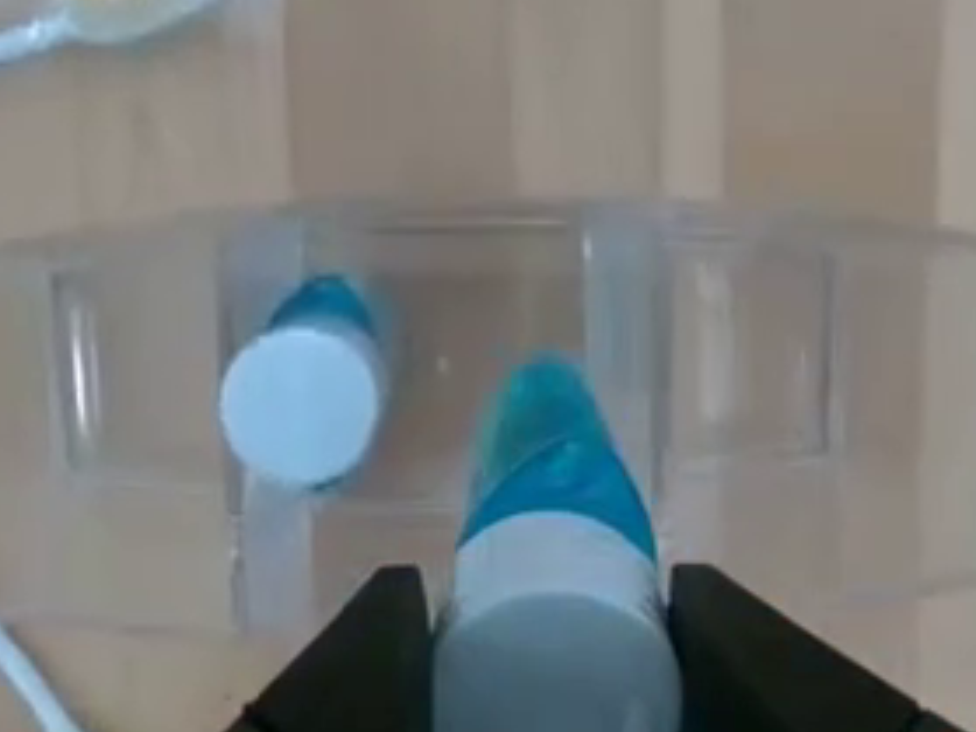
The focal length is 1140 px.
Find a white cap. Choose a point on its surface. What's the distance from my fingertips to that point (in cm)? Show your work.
Where the fingertips would meet: at (560, 619), depth ≈ 10.9 cm
White cap: at (302, 380), depth ≈ 16.0 cm
Ahead = object depth − fingertip depth = 16.0 − 10.9 = 5.1 cm
Right of the fingertips ≈ -3.1 cm
Down from the fingertips ≈ -2.5 cm
Total distance = √(ahead² + right² + down²) = √(5.1² + (-3.1)² + (-2.5)²) = 6.5 cm
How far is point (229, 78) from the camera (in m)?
0.24
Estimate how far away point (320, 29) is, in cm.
24.1
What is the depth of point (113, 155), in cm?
24.5
